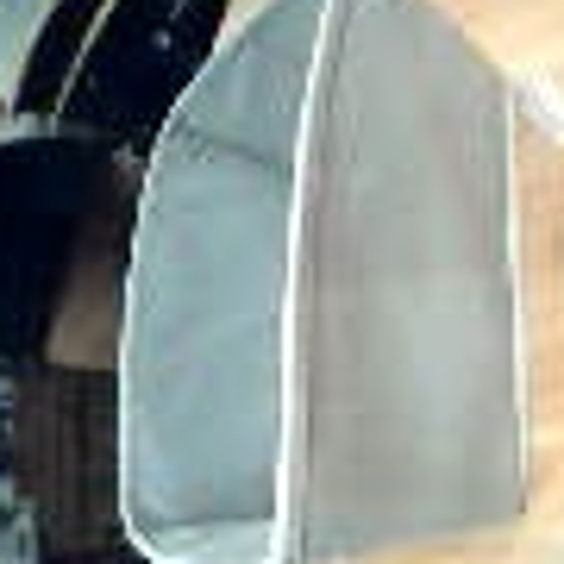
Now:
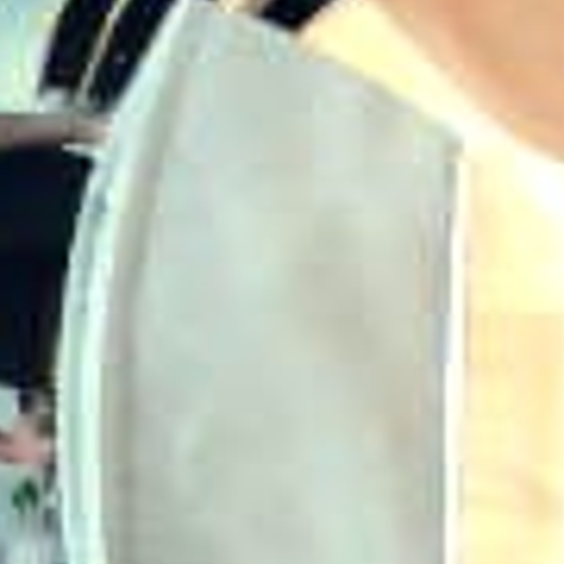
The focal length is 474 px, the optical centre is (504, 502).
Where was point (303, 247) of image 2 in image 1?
[426, 104]
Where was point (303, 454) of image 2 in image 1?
[428, 229]
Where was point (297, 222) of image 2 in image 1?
[422, 88]
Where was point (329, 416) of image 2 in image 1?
[443, 212]
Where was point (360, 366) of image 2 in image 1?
[460, 190]
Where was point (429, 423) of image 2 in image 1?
[501, 250]
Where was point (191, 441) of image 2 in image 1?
[363, 185]
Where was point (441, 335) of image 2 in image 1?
[504, 195]
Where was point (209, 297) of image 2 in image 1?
[377, 107]
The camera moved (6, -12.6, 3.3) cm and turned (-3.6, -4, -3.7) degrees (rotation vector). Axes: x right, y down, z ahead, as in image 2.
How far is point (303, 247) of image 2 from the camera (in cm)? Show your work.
Same point in image 1: (426, 104)
Lens distortion: too large to triangulate
Depth by eye ≈ 15.3 cm
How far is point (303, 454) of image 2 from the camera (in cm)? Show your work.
Same point in image 1: (428, 229)
Lens distortion: too large to triangulate
Depth by eye ≈ 16.5 cm
